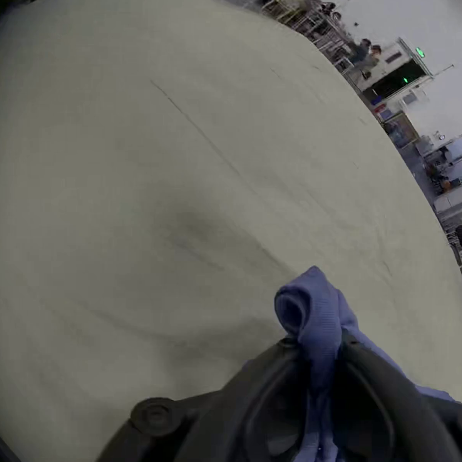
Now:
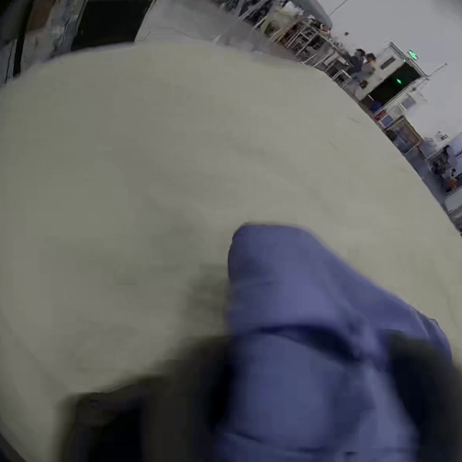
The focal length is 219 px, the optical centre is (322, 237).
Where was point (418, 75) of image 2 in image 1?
[423, 73]
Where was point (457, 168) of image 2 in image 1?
[454, 173]
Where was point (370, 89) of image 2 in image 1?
[372, 81]
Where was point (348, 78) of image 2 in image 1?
[350, 66]
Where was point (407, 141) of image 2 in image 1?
[404, 136]
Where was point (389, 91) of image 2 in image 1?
[392, 86]
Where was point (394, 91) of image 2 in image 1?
[397, 87]
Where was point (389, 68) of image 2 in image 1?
[394, 63]
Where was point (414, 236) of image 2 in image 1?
[348, 163]
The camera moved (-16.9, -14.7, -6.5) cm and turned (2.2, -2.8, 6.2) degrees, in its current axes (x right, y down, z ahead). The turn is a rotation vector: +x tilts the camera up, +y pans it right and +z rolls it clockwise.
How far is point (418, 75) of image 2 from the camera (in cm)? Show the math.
Same point in image 1: (423, 73)
Lens distortion: too large to triangulate
Estimated depth ≈ 513.3 cm
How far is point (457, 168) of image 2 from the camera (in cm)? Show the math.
Same point in image 1: (454, 173)
Lens distortion: too large to triangulate
Estimated depth ≈ 689.3 cm
